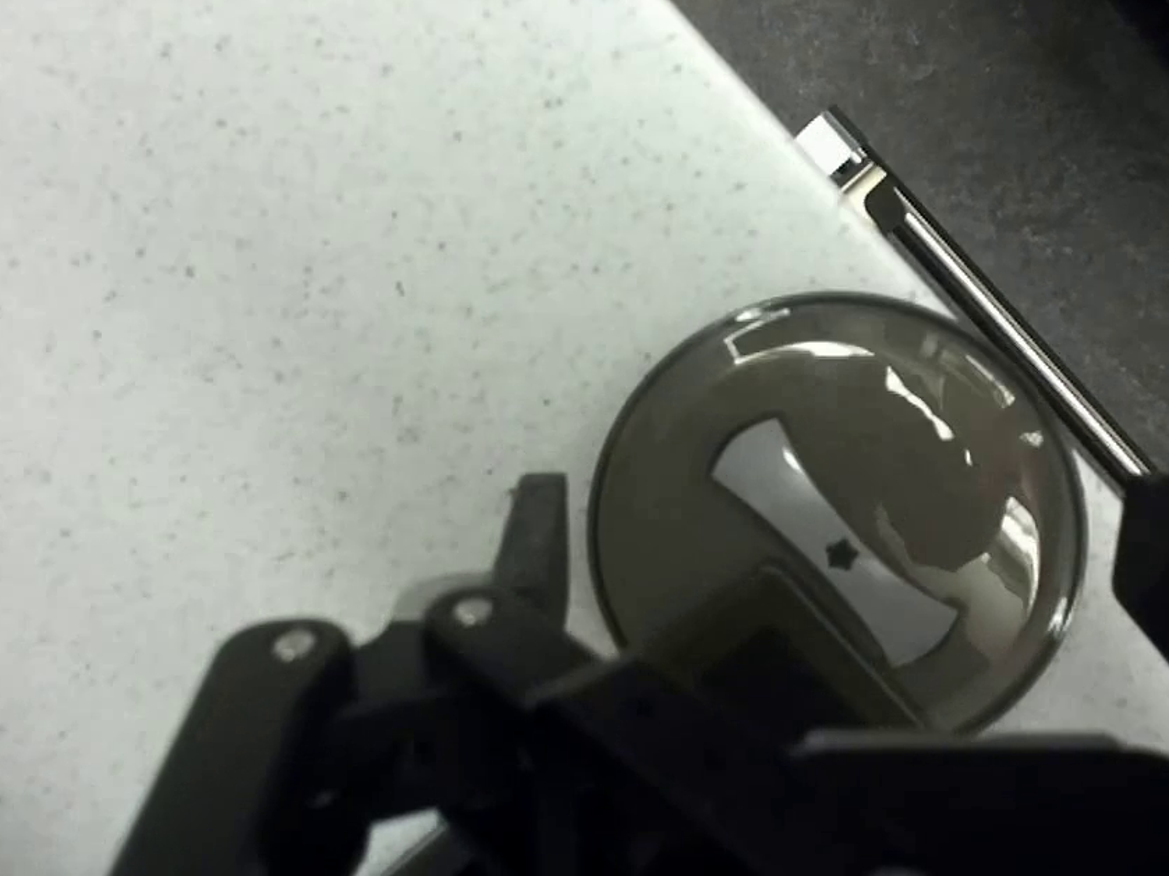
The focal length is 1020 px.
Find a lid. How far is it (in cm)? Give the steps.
Location: (838, 449)
Edge pixels: (612, 432), (1081, 559)
Size in the image = √((1081 - 612)² + (559 - 432)²) = 486 px
Physical size ≈ 10.9 cm
Depth = focal length · physical size / size in the image = 1020 · 10.9 / 486 = 22.9 cm
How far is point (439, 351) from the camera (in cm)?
24.4
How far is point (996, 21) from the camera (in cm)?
100.3
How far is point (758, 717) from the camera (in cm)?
24.4
